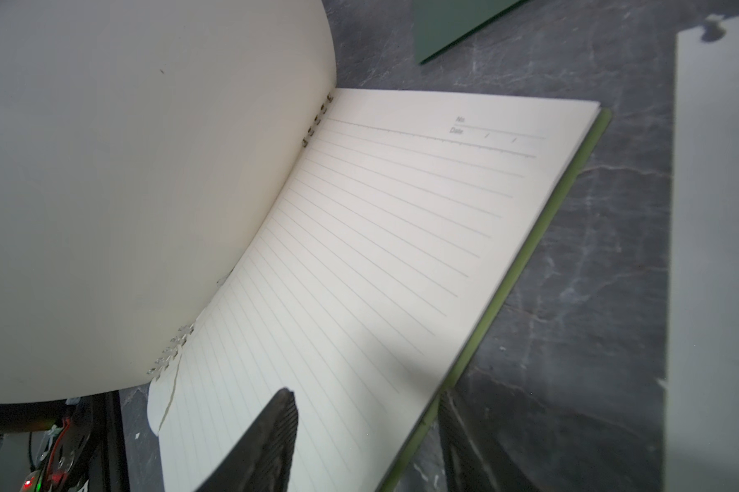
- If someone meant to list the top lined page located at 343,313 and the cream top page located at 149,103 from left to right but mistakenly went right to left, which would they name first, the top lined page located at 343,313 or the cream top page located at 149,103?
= the top lined page
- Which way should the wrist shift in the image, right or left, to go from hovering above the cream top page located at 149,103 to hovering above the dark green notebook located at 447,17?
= right
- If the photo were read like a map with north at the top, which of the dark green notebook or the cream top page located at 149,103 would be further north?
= the dark green notebook
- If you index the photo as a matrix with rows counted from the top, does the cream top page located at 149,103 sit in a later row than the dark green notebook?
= yes
